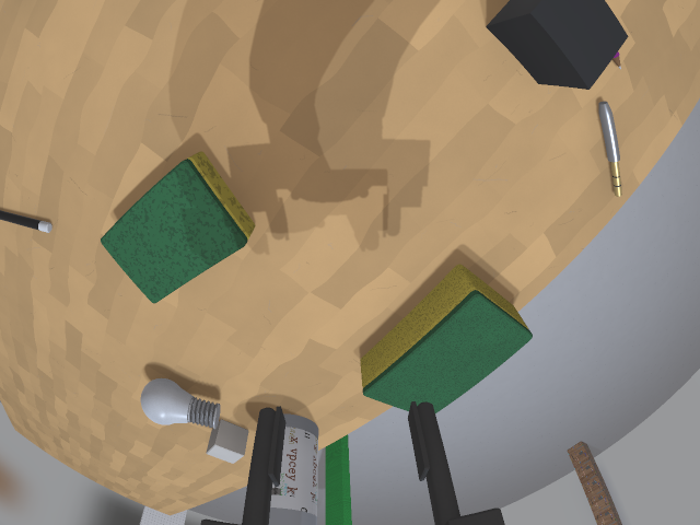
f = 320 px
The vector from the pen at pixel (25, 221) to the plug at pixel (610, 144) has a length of 43.3 centimeters.
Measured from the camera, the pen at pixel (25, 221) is 15.8 centimeters away.
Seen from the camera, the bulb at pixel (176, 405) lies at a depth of 23.0 centimeters.
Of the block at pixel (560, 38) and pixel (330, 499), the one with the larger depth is pixel (330, 499).
